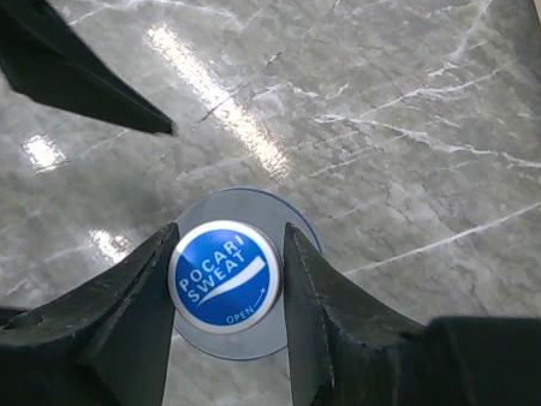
Operator: Report the depth difference of pixel (x=95, y=261) with respect to pixel (x=314, y=284). Tell me briefly.
Robot: 9.6 inches more distance.
Operator: whats closer to the camera pixel (x=380, y=37) or pixel (x=137, y=316)
Answer in a sentence.
Robot: The closer one is pixel (x=137, y=316).
Operator: Camera distance of pixel (x=340, y=267)? Tell me briefly.
Robot: About 13.2 inches.
Operator: How far does pixel (x=489, y=204) lie from the point of view of this shot? Tell me briefly.
Robot: 13.3 inches, roughly.
Operator: In this image, is pixel (x=487, y=53) over 30 inches away from the camera?
Robot: nope
Operator: Between pixel (x=95, y=261) and pixel (x=489, y=204), how far is it? Tell me briefly.
Robot: Close to 11.2 inches.
